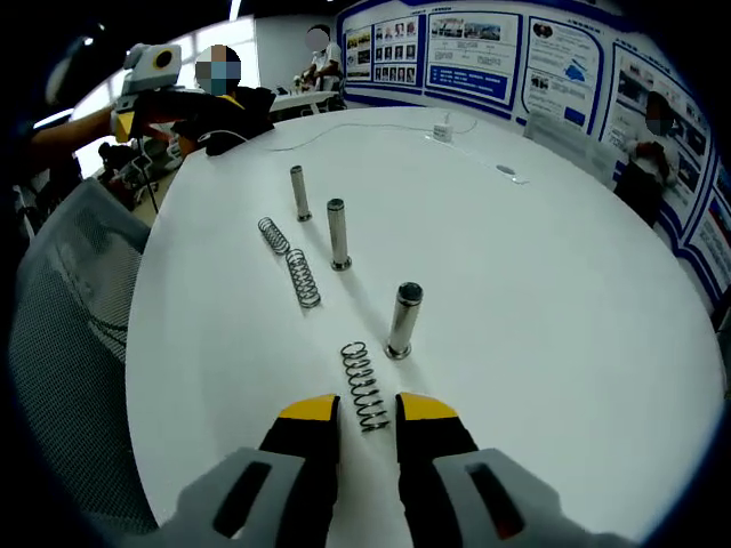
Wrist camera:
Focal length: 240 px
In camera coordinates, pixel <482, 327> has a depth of 16cm.
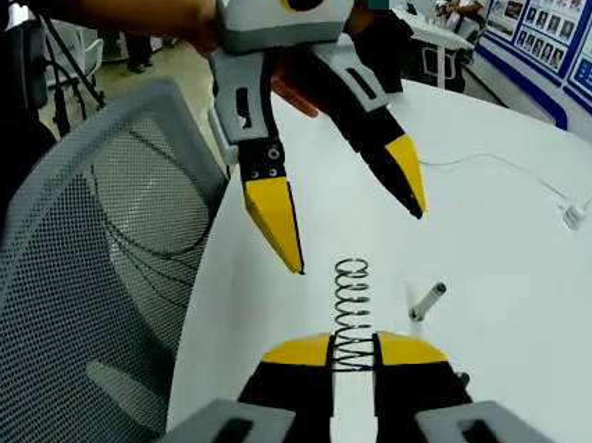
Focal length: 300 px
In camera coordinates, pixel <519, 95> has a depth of 240cm.
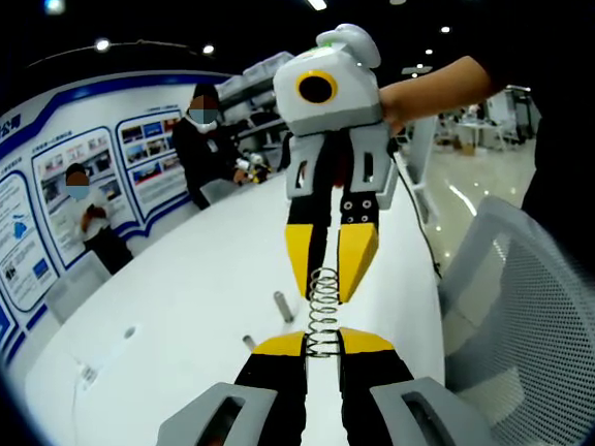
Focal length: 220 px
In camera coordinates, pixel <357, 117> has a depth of 14cm.
